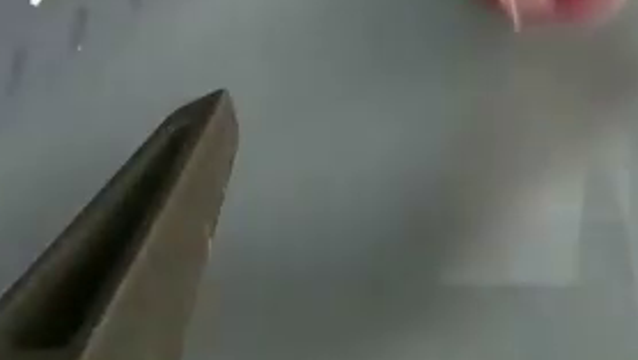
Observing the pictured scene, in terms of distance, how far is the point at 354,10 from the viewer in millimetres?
275

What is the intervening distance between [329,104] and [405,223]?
5.3 centimetres

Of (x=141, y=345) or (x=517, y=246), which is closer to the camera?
(x=141, y=345)

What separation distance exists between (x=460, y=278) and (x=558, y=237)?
0.03m

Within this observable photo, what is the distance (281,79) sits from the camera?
27.1 cm

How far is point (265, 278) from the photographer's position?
0.24 m

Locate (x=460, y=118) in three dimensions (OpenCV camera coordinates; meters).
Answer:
(0.048, -0.021, 0.246)

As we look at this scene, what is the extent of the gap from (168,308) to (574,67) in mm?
184

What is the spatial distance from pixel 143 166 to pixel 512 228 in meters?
0.14

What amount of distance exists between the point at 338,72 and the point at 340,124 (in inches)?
0.84

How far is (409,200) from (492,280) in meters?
0.04

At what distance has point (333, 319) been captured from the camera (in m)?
0.23

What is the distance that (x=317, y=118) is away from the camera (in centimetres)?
26.0

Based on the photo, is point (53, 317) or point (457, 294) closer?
point (53, 317)

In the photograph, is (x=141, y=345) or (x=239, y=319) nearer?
(x=141, y=345)

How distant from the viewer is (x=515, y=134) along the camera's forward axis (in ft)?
0.78

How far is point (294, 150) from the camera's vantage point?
0.844ft

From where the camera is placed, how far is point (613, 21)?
0.809 feet

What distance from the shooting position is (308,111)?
0.861ft

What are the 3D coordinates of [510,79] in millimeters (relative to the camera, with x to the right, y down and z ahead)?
(65, -34, 247)

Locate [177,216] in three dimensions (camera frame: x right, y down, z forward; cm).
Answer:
(-1.8, 0.5, 10.6)
